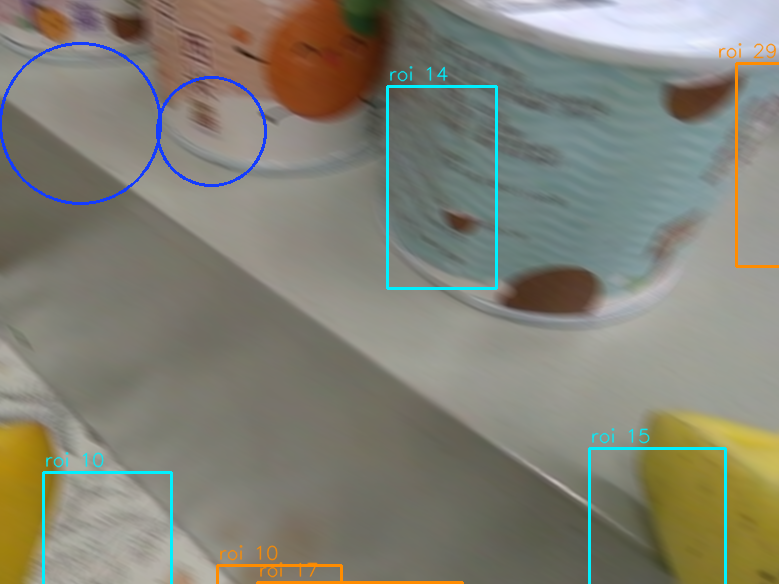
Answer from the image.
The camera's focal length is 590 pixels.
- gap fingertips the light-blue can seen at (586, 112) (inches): 2.6
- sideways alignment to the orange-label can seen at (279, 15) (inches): left by 0.6
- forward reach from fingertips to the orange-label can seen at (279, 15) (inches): 2.5
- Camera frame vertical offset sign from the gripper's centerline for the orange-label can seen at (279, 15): up
